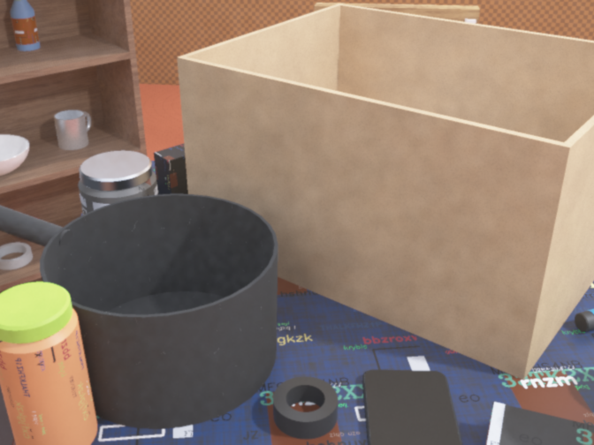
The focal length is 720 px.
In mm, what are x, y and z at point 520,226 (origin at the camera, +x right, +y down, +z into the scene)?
(177, 3, 578)

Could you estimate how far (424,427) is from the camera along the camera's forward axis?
573mm

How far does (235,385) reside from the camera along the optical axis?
0.590 metres

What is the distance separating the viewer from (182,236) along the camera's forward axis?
2.344 ft

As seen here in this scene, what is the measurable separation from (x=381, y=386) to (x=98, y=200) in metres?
0.363

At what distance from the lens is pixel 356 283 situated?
710mm

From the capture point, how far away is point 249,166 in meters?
0.735

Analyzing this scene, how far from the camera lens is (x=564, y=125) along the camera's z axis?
82.6 cm

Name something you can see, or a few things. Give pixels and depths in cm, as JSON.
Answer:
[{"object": "jar", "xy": [41, 365], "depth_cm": 49.6}, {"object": "pot", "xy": [155, 277], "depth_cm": 73.2}]

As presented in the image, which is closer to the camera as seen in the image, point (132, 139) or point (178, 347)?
point (178, 347)

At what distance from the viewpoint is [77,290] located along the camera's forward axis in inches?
26.29

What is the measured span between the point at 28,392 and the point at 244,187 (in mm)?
324

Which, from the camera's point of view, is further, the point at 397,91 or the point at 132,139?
the point at 132,139

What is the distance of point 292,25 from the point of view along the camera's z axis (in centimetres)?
86.7

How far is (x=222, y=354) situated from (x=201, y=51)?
0.345 meters

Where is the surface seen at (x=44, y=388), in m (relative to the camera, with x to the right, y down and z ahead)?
(-0.180, 0.118, 0.506)

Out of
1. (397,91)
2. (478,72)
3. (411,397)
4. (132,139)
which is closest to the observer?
(411,397)

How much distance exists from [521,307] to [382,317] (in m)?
0.146
